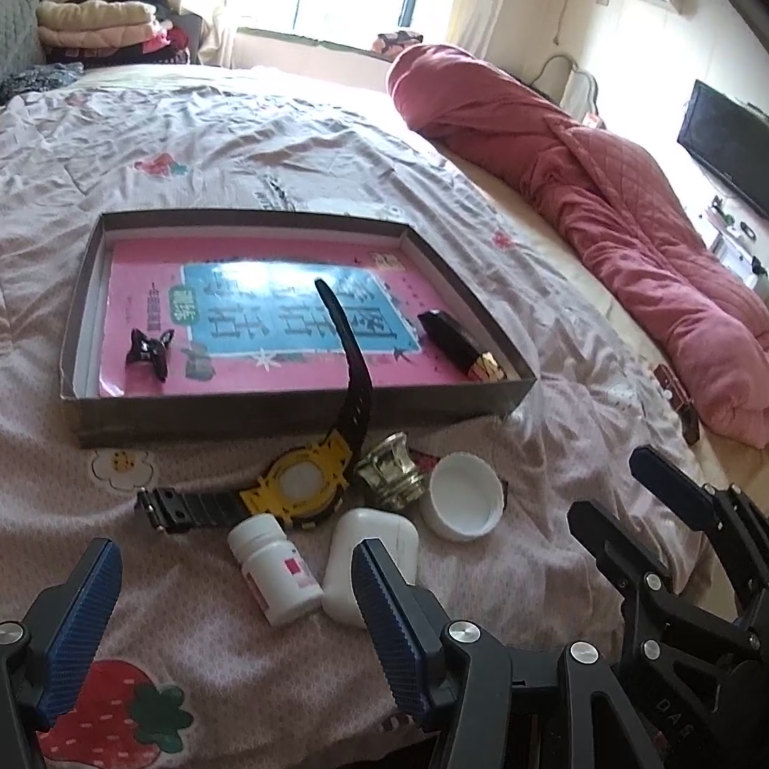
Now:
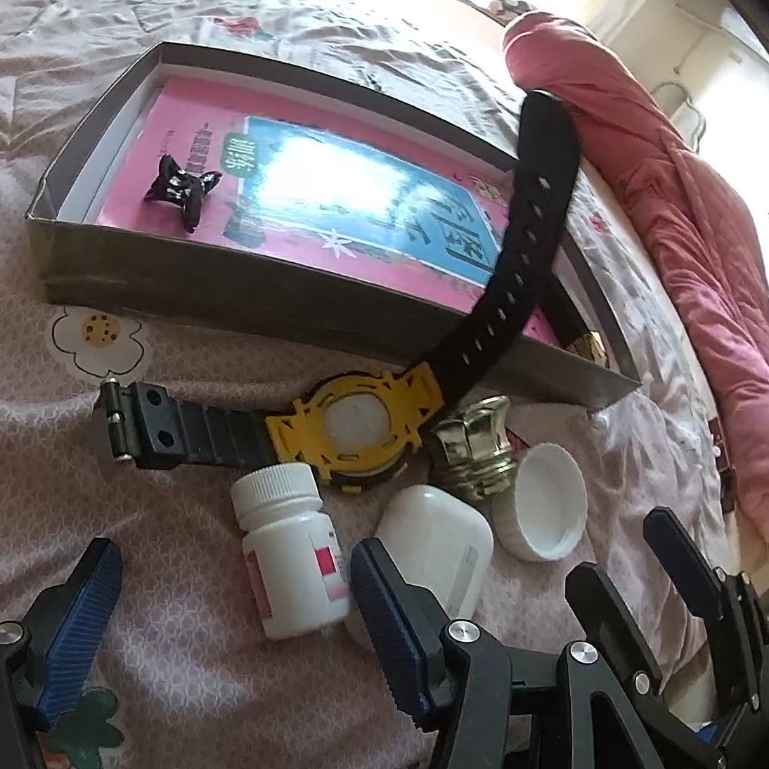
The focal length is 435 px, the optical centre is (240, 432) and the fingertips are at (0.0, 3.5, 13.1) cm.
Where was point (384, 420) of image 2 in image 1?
[318, 474]
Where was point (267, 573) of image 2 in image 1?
[260, 584]
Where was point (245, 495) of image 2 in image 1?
[235, 540]
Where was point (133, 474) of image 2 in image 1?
[165, 542]
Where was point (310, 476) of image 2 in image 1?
[274, 521]
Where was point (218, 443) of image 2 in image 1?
[211, 514]
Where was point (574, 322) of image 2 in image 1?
[468, 351]
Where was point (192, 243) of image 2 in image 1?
[168, 396]
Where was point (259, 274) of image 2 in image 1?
[216, 404]
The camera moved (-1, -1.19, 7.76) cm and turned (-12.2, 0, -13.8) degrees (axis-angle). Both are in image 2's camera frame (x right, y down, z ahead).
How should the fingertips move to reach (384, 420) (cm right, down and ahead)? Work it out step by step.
In image 1: (318, 474)
Lens distortion: small
Without the rotation = (318, 474) rotated by (12.2, 0, 13.8) degrees = (317, 399)
Parallax in x = 317 - 384 = -67 px
Pixels from centre = 317 - 240 = 77 px
Depth = (focal length · move right - pixels from centre · move ahead) / parallax = (435 · (-1) - 77 · 7.76) / (-67) = (-435 - 597.52) / (-67) = -1032.52 / (-67) = 15.4 cm
Right of the camera ≈ 5.3 cm
Down from the camera ≈ -0.4 cm
From the fingertips = (right, down, depth) - fingertips = (5.3, -0.4, 15.4) - (0.0, 3.5, 13.1) = (5.3, -3.9, 2.3) cm
Would the fingertips close on that exact spot? no
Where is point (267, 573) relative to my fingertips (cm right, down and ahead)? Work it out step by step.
In image 1: (260, 584)
Lens distortion: small
Without the rotation = (260, 584) rotated by (12.2, 0, 13.8) degrees = (235, 487)
Parallax in y = 487 - 573 = -86 px
Pixels from centre = 487 - 432 = 55 px
Depth = (focal length · move down - pixels from centre · move ahead) / parallax = (435 · (-1.19) - 55 · 7.76) / (-86) = (-517.65 - 426.8) / (-86) = -944.45 / (-86) = 11.0 cm
Right of the camera = (x - centre x) · depth / focal length = (267 - 240) · 11.0 / 435 = 0.7 cm
Down from the camera = (y - centre y) · depth / focal length = (573 - 432) · 11.0 / 435 = 3.6 cm
From the fingertips = (right, down, depth) - fingertips = (0.7, 3.6, 11.0) - (0.0, 3.5, 13.1) = (0.7, 0.1, -2.1) cm
Would the fingertips close on that exact spot? yes
